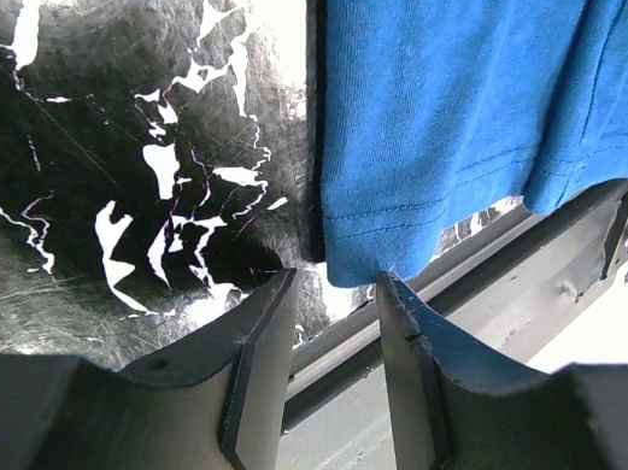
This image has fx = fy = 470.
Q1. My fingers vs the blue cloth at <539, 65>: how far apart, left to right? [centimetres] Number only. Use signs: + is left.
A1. -7.5

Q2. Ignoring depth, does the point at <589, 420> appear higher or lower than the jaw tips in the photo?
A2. lower

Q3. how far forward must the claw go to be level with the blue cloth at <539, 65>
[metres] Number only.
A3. 0.075

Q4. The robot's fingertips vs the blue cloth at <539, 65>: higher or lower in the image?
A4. lower

